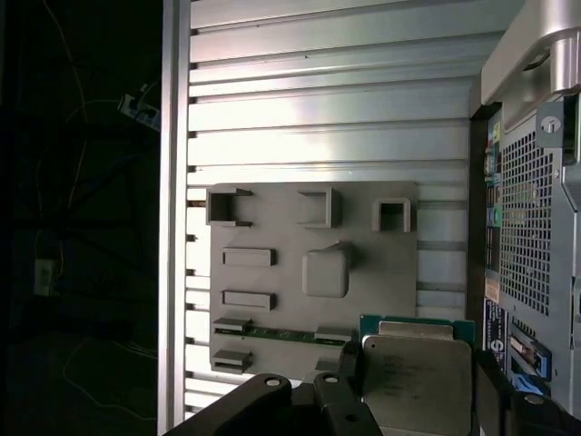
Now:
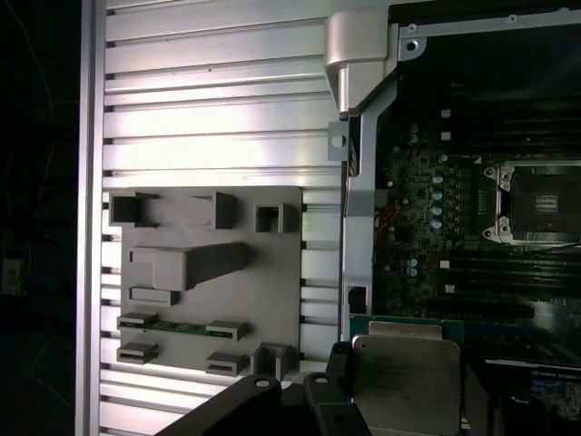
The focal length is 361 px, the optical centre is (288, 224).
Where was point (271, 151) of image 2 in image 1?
[378, 143]
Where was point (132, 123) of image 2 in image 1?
[219, 115]
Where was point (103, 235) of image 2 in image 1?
[187, 235]
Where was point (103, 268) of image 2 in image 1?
[187, 270]
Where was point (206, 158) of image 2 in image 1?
[305, 152]
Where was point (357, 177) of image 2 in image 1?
[574, 165]
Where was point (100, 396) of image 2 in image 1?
[184, 406]
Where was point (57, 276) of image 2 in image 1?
[89, 277]
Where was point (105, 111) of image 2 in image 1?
[189, 102]
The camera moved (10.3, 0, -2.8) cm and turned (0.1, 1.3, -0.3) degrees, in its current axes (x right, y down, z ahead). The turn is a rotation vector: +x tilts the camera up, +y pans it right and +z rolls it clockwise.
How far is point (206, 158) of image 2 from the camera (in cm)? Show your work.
In image 1: (305, 152)
Lens distortion: small
With the camera's turn undone = (305, 152) rotated by (-0.1, -1.3, 0.3) degrees = (297, 153)
Parallax in x = 297 - 206 = 91 px
Pixels from centre = 297 - 288 = 9 px
Depth = (focal length * move right - pixels from centre * move ahead) / parallax = (361 * 10.3 - 9 * (-2.8)) / 91 = (3718.3 - (-25.2)) / 91 = 3743.5 / 91 = 41.1 cm
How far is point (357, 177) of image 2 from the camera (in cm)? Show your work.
In image 1: (574, 165)
Lens distortion: small
With the camera's turn undone = (574, 165) rotated by (-0.1, -1.3, 0.3) degrees = (561, 168)
Parallax in x = 561 - 357 = 204 px
Pixels from centre = 561 - 288 = 273 px
Depth = (focal length * move right - pixels from centre * move ahead) / parallax = (361 * 10.3 - 273 * (-2.8)) / 204 = (3718.3 - (-764.4)) / 204 = 4482.7 / 204 = 22.0 cm
